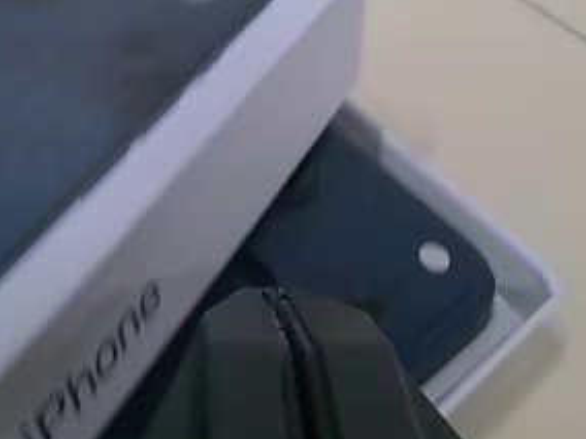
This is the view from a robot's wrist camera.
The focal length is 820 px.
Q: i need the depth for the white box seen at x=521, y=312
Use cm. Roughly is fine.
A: 18 cm from the camera.
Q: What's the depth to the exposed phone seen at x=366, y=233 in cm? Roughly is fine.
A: That's 16 cm.
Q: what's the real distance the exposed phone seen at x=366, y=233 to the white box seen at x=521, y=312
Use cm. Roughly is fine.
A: Roughly 4 cm.
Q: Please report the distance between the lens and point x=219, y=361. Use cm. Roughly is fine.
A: 7 cm from the camera.
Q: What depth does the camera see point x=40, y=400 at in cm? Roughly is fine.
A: Around 10 cm.
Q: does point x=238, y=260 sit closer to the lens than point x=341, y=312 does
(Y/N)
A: N
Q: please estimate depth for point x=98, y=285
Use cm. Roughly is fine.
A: Estimated at 10 cm.
